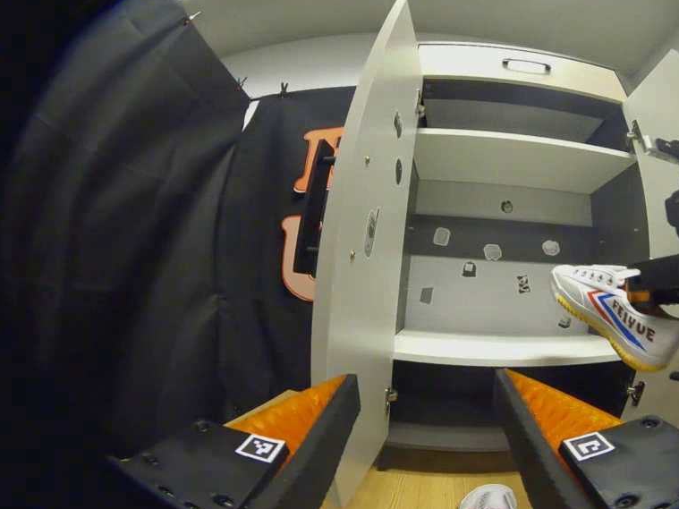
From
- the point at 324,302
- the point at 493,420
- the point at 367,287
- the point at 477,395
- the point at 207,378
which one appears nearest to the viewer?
the point at 324,302

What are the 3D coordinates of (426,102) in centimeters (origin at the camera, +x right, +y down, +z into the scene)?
(18.7, -42.8, 59.0)

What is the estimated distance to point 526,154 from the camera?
0.466 meters

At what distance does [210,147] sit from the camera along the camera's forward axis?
97.3cm

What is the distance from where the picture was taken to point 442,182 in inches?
27.73

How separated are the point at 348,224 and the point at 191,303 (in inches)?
34.83

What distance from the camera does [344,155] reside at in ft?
0.725

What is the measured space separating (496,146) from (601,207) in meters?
0.348

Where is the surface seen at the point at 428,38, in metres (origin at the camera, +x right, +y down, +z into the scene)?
(0.506, -1.901, 1.534)

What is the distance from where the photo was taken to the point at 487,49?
441mm

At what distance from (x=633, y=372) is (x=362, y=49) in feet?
7.028

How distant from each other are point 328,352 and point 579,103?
713mm

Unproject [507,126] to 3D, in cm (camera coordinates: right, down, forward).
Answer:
(41.8, -39.1, 58.5)

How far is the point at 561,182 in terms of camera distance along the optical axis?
53.2 cm

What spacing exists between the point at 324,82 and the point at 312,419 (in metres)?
1.611

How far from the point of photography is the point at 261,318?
3.540 feet

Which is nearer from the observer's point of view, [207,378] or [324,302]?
[324,302]

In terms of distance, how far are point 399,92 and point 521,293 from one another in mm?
596

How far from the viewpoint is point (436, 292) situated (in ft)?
2.252

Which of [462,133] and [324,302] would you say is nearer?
[324,302]

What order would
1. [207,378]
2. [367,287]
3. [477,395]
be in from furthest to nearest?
[207,378] > [477,395] > [367,287]

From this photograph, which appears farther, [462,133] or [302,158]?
[302,158]

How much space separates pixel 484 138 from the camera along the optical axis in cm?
46.0
